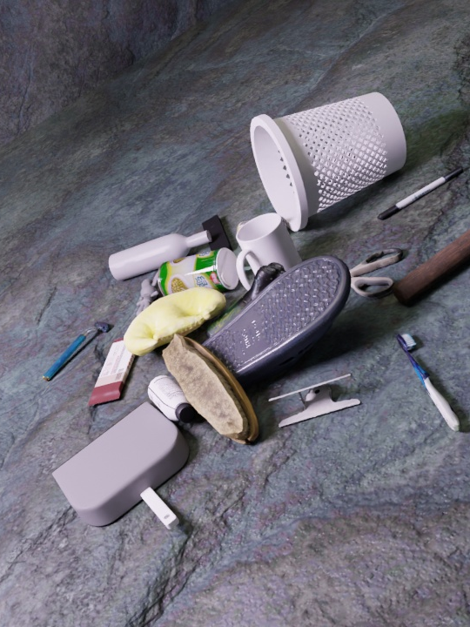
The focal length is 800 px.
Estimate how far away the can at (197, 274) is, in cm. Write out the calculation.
Edges: (154, 277), (236, 268)
Physical size ≈ 13.3 cm
Size in the image = √((236 − 154)² + (277 − 268)²) = 82 px
Distance = focal length × physical size / size in the image = 800 × 13.3 / 82 = 129.8 cm
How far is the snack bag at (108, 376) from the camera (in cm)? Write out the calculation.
Edges: (121, 339), (94, 406)
Physical size ≈ 11.1 cm
Size in the image = √((121 − 94)² + (406 − 339)²) = 72 px
Distance = focal length × physical size / size in the image = 800 × 11.1 / 72 = 123.3 cm
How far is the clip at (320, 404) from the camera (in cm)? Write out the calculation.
Edges: (269, 401), (351, 375)
Physical size ≈ 10.2 cm
Size in the image = √((351 − 269)² + (401 − 375)²) = 86 px
Distance = focal length × physical size / size in the image = 800 × 10.2 / 86 = 94.9 cm
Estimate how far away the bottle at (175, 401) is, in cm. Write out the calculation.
Edges: (152, 379), (191, 422)
Physical size ≈ 7.6 cm
Size in the image = √((191 − 152)² + (422 − 379)²) = 58 px
Distance = focal length × physical size / size in the image = 800 × 7.6 / 58 = 104.8 cm
